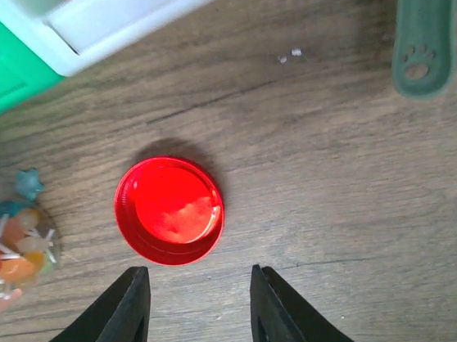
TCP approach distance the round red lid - 9.4 cm
